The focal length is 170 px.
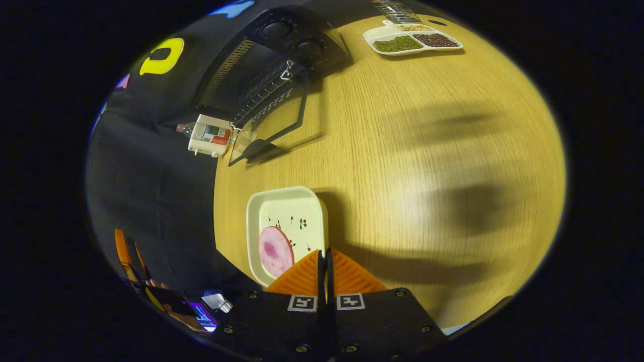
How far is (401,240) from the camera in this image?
0.425 feet

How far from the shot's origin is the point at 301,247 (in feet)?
0.568

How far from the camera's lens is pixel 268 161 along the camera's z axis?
11.43 inches

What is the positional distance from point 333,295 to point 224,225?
0.492 m

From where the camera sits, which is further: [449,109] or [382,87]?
[382,87]

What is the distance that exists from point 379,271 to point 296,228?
0.110 meters

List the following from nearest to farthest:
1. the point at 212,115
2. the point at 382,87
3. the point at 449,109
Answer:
the point at 449,109
the point at 382,87
the point at 212,115

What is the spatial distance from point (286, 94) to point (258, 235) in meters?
0.259

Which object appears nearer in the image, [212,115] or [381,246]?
[381,246]

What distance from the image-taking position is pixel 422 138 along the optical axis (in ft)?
0.418

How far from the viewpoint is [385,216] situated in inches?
5.67

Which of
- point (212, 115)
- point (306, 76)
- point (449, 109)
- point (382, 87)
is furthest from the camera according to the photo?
point (212, 115)

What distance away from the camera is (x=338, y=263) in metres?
0.114

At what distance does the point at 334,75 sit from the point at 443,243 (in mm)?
301

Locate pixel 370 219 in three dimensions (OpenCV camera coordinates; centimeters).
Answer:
(4.7, 4.0, 15.4)

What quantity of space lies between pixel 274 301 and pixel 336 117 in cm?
22.4

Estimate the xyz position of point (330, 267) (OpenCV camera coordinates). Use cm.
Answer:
(0.5, 7.1, 10.6)

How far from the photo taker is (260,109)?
0.266 meters

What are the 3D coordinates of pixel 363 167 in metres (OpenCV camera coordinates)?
(0.042, -0.020, 0.167)

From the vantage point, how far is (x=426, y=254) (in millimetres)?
111

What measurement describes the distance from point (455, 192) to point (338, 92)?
212mm

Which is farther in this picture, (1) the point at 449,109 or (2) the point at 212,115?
(2) the point at 212,115

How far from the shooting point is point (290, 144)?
0.831ft
